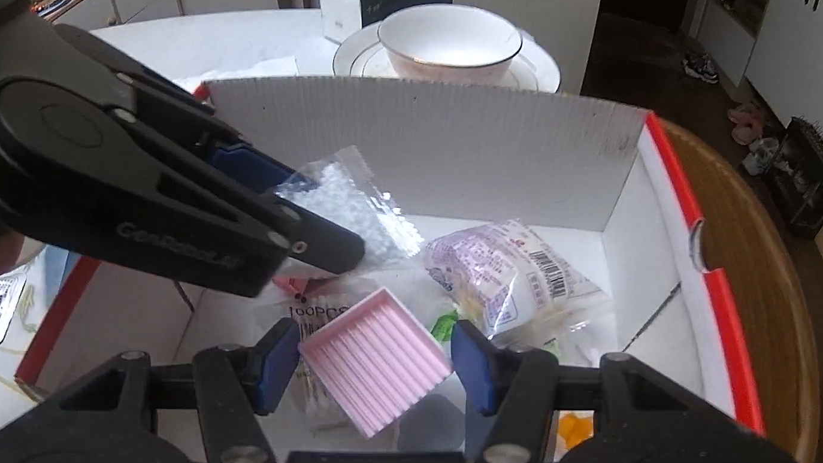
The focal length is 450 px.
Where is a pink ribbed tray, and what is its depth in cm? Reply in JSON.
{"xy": [378, 363], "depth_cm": 15.0}
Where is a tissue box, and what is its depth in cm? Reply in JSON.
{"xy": [351, 8], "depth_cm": 45.5}
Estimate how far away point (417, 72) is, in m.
0.316
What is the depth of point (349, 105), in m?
0.262
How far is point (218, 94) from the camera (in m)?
0.265
